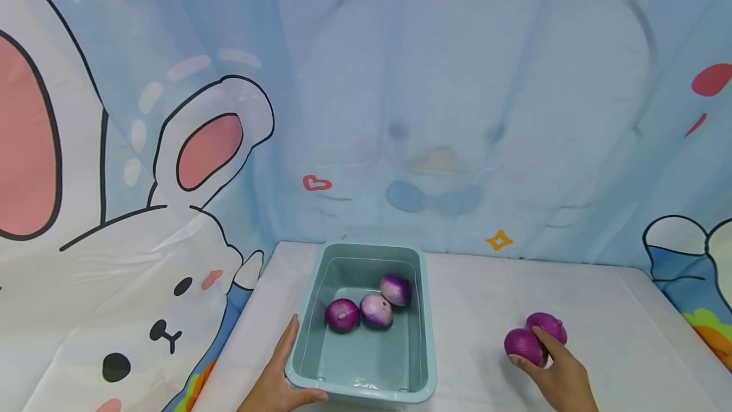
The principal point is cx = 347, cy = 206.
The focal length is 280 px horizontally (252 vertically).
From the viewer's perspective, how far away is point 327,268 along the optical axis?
635 millimetres

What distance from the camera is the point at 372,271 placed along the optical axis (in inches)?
26.95

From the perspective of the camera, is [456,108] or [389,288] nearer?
[456,108]

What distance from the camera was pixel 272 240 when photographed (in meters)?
0.86

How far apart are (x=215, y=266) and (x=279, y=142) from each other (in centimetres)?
31.9

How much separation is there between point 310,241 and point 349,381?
0.45m

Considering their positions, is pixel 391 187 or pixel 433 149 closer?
pixel 433 149

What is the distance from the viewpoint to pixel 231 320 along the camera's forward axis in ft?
2.15

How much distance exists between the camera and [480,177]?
1.922ft

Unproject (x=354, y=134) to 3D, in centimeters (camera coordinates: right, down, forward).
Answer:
(1.5, -16.3, 57.3)

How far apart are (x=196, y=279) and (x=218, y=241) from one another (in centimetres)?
8.8

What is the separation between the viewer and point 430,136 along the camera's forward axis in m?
0.54

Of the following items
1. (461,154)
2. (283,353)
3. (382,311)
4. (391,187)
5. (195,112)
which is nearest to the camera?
(283,353)

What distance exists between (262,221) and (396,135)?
17.28 inches

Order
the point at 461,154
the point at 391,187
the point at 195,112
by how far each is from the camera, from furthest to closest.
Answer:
1. the point at 391,187
2. the point at 461,154
3. the point at 195,112

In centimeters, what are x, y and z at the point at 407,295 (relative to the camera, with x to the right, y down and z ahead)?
(13.9, 22.6, 64.1)

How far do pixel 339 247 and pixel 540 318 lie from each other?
0.46m

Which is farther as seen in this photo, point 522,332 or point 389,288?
point 389,288

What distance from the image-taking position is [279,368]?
0.42 metres

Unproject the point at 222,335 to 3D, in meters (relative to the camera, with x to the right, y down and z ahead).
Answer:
(-0.273, 0.316, 0.618)

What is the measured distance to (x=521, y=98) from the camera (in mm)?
462

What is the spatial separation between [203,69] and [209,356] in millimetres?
601

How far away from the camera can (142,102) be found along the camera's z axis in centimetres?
40.0
